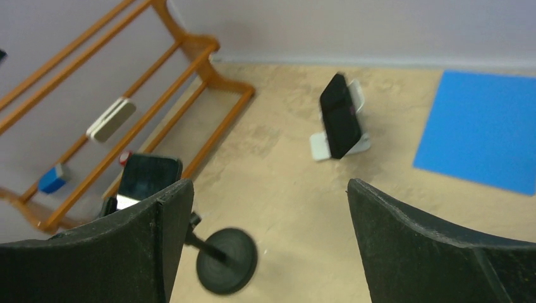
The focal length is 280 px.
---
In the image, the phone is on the left.
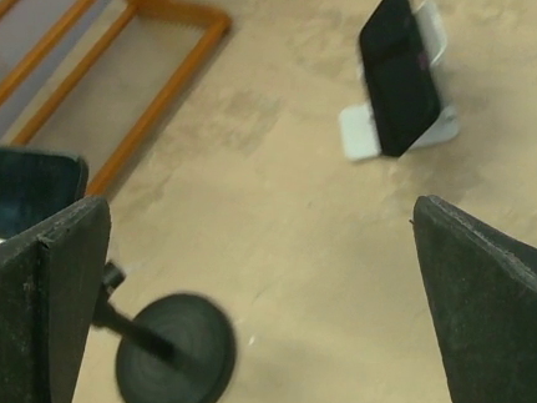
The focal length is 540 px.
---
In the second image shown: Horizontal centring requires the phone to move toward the right.
